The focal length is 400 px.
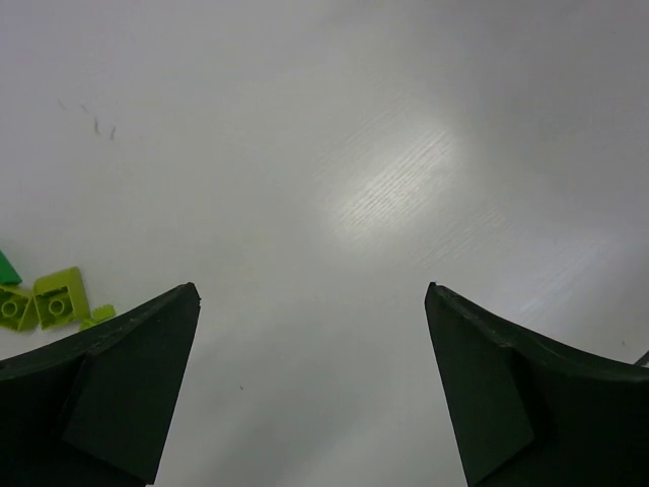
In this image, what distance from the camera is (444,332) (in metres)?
0.127

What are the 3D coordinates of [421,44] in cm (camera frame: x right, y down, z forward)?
(8.7, -18.8, 37.1)

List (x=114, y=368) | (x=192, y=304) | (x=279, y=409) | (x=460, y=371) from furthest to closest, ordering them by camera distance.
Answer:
(x=279, y=409) > (x=192, y=304) > (x=460, y=371) > (x=114, y=368)

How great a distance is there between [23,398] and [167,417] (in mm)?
64

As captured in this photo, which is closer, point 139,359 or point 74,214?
point 139,359

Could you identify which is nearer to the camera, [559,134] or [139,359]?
[139,359]

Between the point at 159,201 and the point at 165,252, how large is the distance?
4.7 cm

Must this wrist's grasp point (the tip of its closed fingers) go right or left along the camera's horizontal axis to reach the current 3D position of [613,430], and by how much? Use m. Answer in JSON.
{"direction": "right", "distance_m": 0.047}

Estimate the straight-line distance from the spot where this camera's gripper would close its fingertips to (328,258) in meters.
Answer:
0.209

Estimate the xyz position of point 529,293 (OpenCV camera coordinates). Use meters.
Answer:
(0.181, 0.045, 0.355)

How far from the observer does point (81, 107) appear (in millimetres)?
367

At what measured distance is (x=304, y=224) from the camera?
360mm

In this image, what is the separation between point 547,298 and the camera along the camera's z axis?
35.5cm

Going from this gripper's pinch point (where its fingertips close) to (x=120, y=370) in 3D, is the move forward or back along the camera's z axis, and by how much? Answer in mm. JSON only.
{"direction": "back", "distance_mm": 55}

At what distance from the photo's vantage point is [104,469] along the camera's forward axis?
0.088 metres

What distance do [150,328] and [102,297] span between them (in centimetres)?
29.1

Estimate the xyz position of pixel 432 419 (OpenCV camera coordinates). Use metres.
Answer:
(0.092, 0.154, 0.348)

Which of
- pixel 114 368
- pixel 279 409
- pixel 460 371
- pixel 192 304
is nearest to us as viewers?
pixel 114 368

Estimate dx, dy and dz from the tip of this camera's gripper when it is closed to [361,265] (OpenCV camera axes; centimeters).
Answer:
(3.6, 0.1, 20.8)

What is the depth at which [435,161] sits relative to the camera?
36.3cm

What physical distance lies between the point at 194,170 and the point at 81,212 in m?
0.110

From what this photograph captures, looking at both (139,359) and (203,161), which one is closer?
(139,359)

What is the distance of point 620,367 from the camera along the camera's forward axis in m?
0.071

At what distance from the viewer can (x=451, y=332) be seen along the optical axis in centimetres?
12.0

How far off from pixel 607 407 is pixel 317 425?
12.92 inches

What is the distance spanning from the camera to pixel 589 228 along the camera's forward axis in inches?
14.14

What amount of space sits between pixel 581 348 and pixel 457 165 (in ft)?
0.647
